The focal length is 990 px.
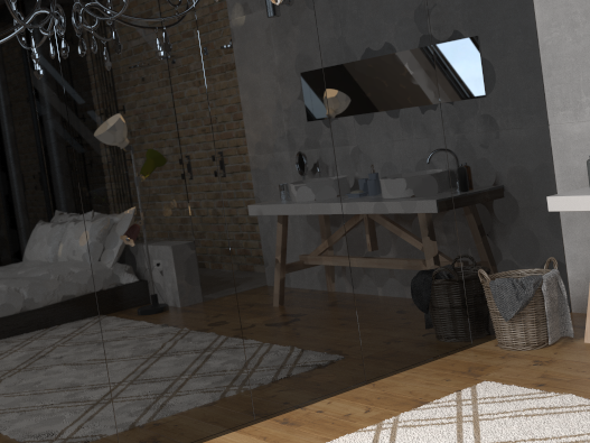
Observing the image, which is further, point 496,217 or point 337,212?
point 496,217

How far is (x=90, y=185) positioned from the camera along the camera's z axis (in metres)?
4.06

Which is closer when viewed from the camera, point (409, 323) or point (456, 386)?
point (456, 386)

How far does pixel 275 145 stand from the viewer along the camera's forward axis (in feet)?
15.1

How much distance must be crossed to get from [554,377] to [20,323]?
238cm

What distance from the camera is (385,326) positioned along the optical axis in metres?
4.98

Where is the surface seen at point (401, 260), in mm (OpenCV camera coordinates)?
(541, 198, 5045)

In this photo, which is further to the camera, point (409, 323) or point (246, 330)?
point (409, 323)

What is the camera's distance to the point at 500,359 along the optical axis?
501 centimetres

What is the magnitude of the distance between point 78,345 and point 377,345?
5.18ft

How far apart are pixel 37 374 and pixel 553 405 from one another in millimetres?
2101

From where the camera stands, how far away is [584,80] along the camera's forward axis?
5.44 m

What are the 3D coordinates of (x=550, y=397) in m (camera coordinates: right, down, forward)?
(1.09, 0.75, 4.24)

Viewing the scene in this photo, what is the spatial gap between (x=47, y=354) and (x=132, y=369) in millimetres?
380

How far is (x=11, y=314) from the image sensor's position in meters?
3.88

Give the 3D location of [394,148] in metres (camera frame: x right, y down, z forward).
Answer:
(0.51, -0.37, 5.02)

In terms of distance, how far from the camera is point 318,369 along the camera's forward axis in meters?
4.74

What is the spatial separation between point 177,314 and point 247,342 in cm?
39

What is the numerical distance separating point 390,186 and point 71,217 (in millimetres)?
1704

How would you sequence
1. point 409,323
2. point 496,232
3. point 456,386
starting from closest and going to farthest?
point 456,386, point 409,323, point 496,232

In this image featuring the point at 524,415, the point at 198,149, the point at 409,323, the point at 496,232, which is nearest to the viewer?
the point at 524,415

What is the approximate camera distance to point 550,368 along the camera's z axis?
15.5 feet

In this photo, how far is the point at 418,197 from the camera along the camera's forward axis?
5.12 metres
